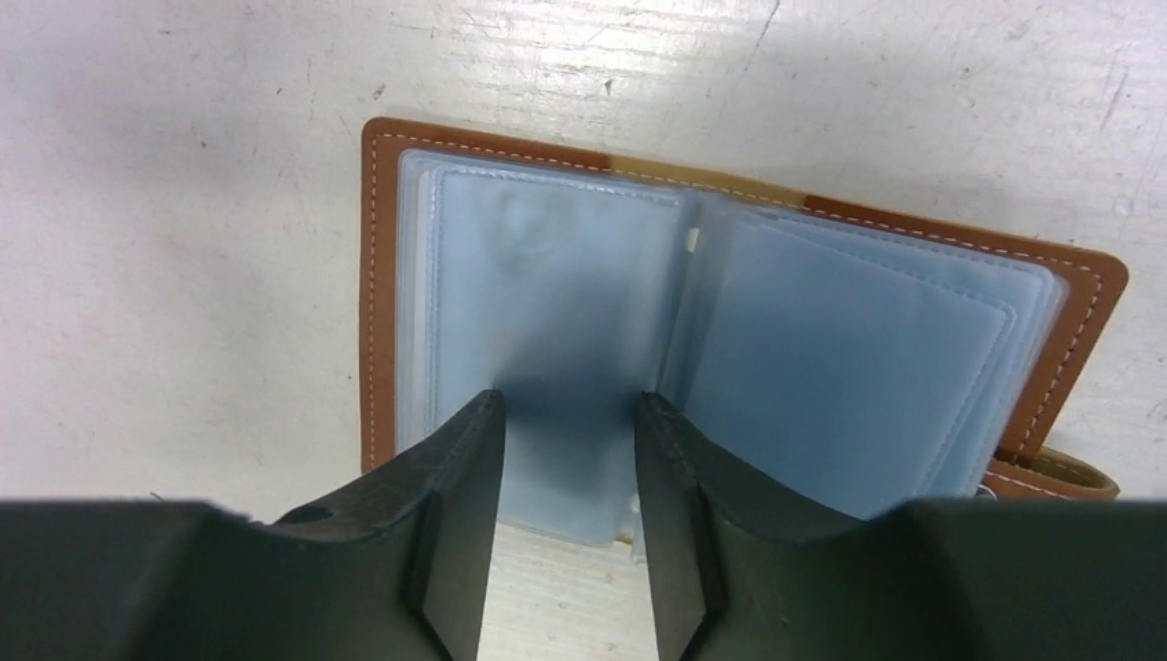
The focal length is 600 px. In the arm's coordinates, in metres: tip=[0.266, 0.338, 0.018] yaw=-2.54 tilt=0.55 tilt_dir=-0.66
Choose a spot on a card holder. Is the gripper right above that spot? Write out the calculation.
Card holder: pixel (852, 338)
Going straight down, the gripper lands at: (568, 397)
Error right in the picture ≈ 0.063 m
Error up in the picture ≈ 0.022 m
Picture right, in the arm's axes = (cos(yaw), sin(yaw)) = (cos(-2.54), sin(-2.54)) = (-0.824, -0.566)
Picture up, in the arm's axes = (-sin(yaw), cos(yaw)) = (0.566, -0.824)
Move = error right × picture right + error up × picture up = 0.063 × (-0.824, -0.566) + 0.022 × (0.566, -0.824) = (-0.039, -0.054) m
Goal = tip + move = (0.266, 0.338) + (-0.039, -0.054) = (0.227, 0.284) m
Distance to move = √((-0.039)² + (-0.054)²) = 0.067 m
Lined up (within 0.02 m)? 0.067 ≥ 0.02, so no
